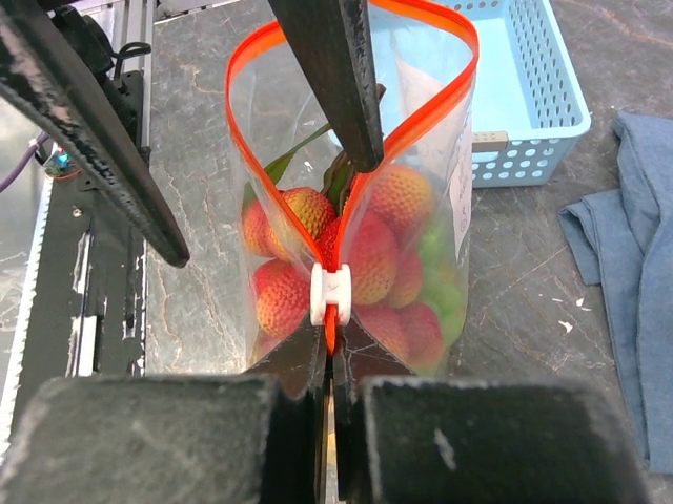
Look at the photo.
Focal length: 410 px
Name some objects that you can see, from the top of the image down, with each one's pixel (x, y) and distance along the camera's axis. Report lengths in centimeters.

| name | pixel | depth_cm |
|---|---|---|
| light blue plastic basket | [530, 109] | 42.3 |
| blue cloth | [620, 240] | 32.5 |

